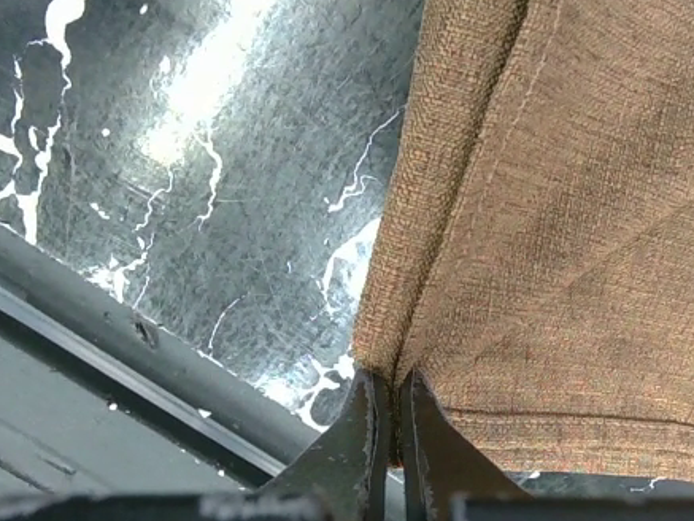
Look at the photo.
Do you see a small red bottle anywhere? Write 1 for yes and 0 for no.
0

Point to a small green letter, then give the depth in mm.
I'd need a view that shows the small green letter, and this one doesn't.

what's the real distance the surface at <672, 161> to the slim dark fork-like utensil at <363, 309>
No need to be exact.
I can't find the slim dark fork-like utensil in this picture.

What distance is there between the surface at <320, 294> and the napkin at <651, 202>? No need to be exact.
106 millimetres

